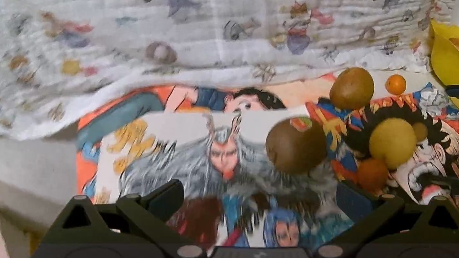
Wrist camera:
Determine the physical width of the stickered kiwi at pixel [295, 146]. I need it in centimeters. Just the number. 5.9
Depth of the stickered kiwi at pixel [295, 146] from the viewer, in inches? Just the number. 8.5
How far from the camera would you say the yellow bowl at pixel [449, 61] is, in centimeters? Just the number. 33.4
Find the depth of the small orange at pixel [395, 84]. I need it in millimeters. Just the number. 336
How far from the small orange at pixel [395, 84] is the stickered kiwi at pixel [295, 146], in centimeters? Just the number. 23.6
